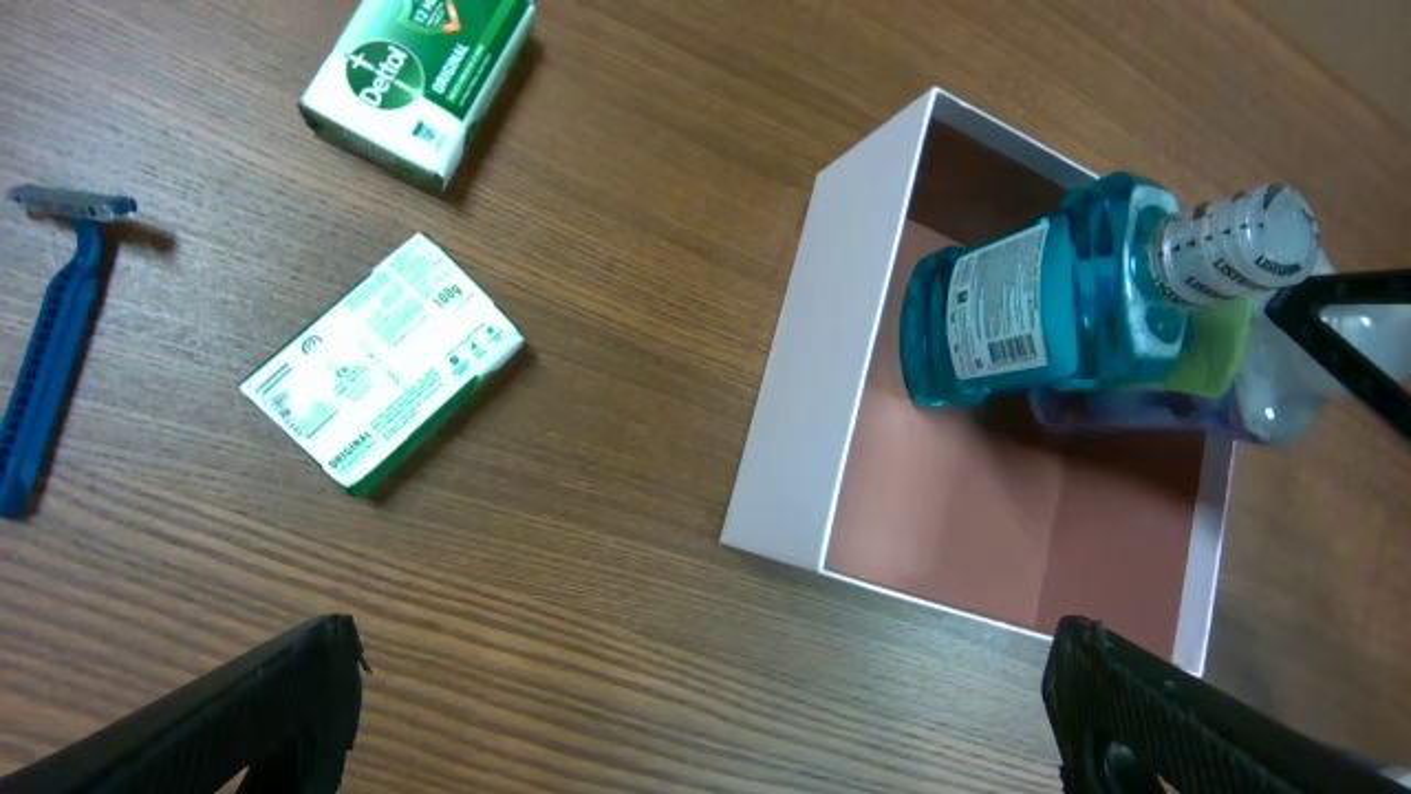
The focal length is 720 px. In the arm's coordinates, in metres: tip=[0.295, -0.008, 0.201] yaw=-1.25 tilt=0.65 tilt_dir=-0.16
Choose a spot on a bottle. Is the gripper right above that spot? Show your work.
Bottle: at (1050, 307)
Where the gripper would land: (531, 532)
Offset right in the image ≈ 0.178 m
Offset up in the image ≈ 0.088 m
Image right, in the arm's axes = (cos(yaw), sin(yaw)) = (cos(-1.25), sin(-1.25)) = (0.315, -0.949)
Image up, in the arm's axes = (-sin(yaw), cos(yaw)) = (0.949, 0.315)
Move = offset right · image right + offset up · image up = 0.178 · (0.315, -0.949) + 0.088 · (0.949, 0.315) = (0.140, -0.141) m
Goal = tip + move = (0.295, -0.008) + (0.140, -0.141) = (0.435, -0.149) m
Length of the move = √(0.140² + (-0.141)²) = 0.199 m
Lined up (within 0.02 m)? 0.199 ≥ 0.02, so no
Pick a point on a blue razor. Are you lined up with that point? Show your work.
Blue razor: at (91, 210)
Where the gripper would land: (531, 532)
Offset right in the image ≈ -0.153 m
Offset up in the image ≈ 0.111 m
Image right, in the arm's axes = (cos(yaw), sin(yaw)) = (cos(-1.25), sin(-1.25)) = (0.315, -0.949)
Image up, in the arm's axes = (-sin(yaw), cos(yaw)) = (0.949, 0.315)
Move = offset right · image right + offset up · image up = -0.153 · (0.315, -0.949) + 0.111 · (0.949, 0.315) = (0.057, 0.180) m
Goal = tip + move = (0.295, -0.008) + (0.057, 0.180) = (0.352, 0.172) m
Length of the move = √(0.057² + 0.180²) = 0.189 m
Lined up (within 0.02 m)? 0.189 ≥ 0.02, so no
